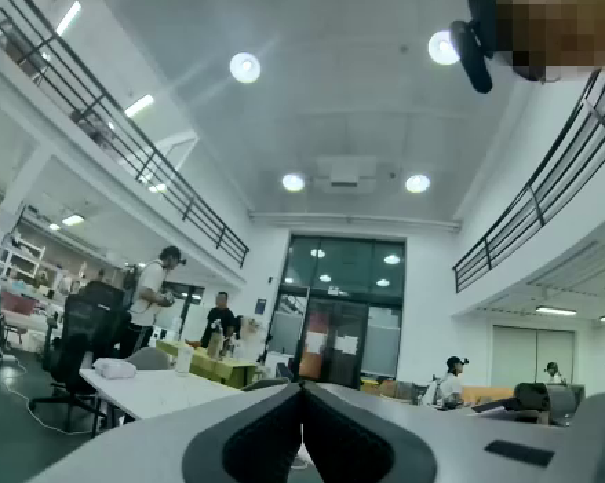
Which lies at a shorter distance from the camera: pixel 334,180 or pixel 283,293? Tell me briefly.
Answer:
Pixel 334,180.
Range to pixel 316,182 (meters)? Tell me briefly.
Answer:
It's 5.80 m away.
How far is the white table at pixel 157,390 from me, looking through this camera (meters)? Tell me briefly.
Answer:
Close to 0.65 m.
